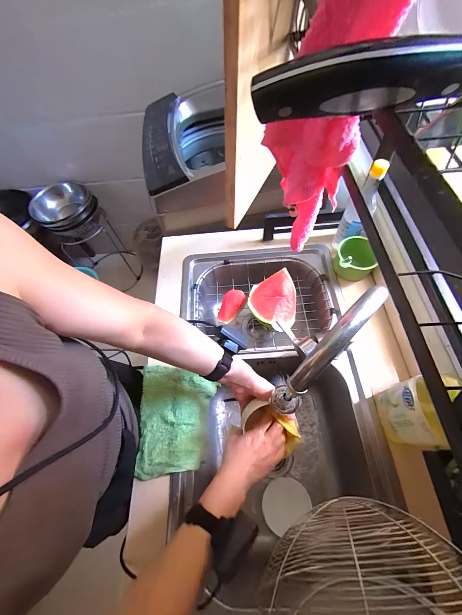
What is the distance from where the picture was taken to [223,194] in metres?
0.733

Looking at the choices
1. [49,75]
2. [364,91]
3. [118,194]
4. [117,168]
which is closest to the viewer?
[364,91]

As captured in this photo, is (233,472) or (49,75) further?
(49,75)

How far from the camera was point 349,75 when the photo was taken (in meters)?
0.127

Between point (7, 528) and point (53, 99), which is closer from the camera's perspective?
point (7, 528)

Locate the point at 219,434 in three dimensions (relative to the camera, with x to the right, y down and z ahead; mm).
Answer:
(-32, 348, 684)

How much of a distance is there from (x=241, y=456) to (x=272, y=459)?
0.217ft

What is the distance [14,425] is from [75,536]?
0.147 m

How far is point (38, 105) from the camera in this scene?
1.042 metres

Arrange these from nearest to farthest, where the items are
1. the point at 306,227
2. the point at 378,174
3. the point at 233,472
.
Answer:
the point at 306,227 → the point at 233,472 → the point at 378,174

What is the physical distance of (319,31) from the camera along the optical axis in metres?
0.154

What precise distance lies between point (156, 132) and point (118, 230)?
3.404 ft

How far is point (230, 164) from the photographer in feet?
1.294

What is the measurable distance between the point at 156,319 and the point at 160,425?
274 millimetres

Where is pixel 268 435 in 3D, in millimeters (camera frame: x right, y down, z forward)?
(71, 242, 471)

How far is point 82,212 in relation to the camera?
1.246m

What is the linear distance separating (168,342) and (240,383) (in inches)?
6.83

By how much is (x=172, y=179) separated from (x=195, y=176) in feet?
0.213

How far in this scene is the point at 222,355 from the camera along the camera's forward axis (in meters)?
0.457

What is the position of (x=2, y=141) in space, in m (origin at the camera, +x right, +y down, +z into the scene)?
(-1.063, -0.772, 1.160)

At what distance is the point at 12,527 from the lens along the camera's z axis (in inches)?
7.36

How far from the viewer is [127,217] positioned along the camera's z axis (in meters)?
1.634

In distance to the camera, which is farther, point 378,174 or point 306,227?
point 378,174
